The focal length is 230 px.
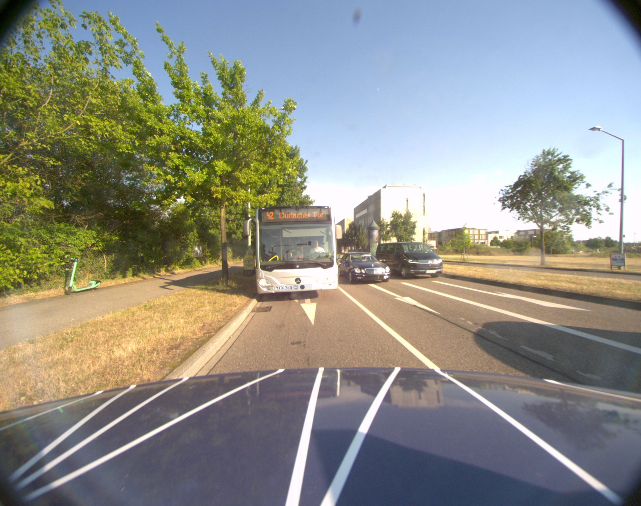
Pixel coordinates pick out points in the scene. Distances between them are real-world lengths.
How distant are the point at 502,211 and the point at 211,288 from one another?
28589 mm

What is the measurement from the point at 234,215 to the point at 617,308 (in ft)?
54.5

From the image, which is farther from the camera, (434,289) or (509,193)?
(509,193)

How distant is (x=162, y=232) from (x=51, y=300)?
6770 millimetres

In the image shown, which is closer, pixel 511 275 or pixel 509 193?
pixel 511 275

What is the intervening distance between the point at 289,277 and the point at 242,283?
519 cm

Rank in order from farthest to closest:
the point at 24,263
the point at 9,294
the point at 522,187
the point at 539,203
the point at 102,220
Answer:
the point at 539,203 > the point at 522,187 > the point at 102,220 > the point at 24,263 > the point at 9,294

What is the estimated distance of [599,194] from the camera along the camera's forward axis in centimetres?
1872

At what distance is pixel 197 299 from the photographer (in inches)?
285

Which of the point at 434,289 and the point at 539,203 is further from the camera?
the point at 539,203

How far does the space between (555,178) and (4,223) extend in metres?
32.0

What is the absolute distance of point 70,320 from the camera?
506 centimetres

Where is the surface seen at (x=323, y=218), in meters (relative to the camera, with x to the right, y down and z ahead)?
(0.07, -1.16, 6.99)

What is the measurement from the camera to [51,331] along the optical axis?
14.4ft

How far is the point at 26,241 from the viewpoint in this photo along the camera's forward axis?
6790 millimetres

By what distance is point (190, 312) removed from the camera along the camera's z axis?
5.72 m

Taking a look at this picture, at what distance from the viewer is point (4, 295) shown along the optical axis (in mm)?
6042

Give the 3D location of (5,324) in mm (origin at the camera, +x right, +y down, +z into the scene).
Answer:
(-6642, 1452, 4732)

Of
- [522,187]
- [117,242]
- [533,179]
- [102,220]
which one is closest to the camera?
[102,220]

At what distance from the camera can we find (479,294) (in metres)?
7.38

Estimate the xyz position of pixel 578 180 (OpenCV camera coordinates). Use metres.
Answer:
(23.22, -6.75, 20.38)

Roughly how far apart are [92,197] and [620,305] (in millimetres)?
17195

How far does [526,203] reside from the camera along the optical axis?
2408cm
